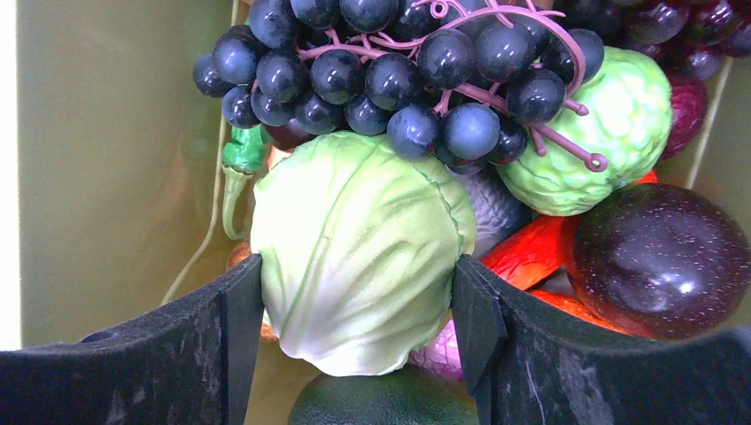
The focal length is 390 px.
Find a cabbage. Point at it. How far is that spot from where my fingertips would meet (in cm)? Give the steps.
Where the fingertips would meet: pixel (360, 262), depth ≈ 14.9 cm
Cabbage: pixel (360, 254), depth ≈ 12.3 cm
Forward = object depth − fingertip depth = 12.3 − 14.9 = -2.6 cm
Right of the fingertips ≈ 0.1 cm
Down from the fingertips ≈ -0.6 cm
Total distance = √(forward² + right² + down²) = √((-2.6)² + 0.1² + (-0.6)²) = 2.7 cm
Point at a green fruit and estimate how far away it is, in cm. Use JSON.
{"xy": [624, 128], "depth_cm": 14.4}
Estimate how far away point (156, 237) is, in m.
0.184
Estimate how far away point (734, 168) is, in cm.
17.0
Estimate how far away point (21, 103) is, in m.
0.116
